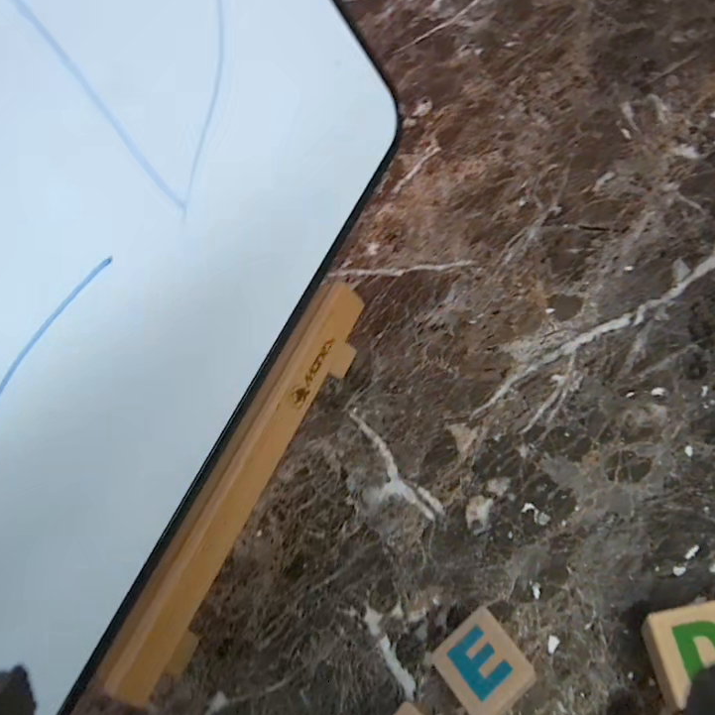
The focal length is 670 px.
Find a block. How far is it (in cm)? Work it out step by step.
Pixel: (481, 662)
Edges: (452, 693), (514, 642)
Size in pixels = sqrt((514 - 452)^2 + (693 - 642)^2) = 80 px
Actual size ≈ 3.0 cm
Distance from the camera = focal length * actual size / size in pixels = 670 * 3.0 / 80 = 25.1 cm
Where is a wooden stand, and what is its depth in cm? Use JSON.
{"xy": [151, 650], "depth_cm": 26.8}
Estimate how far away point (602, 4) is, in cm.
45.2
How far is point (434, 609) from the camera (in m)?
0.297
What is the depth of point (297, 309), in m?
0.331
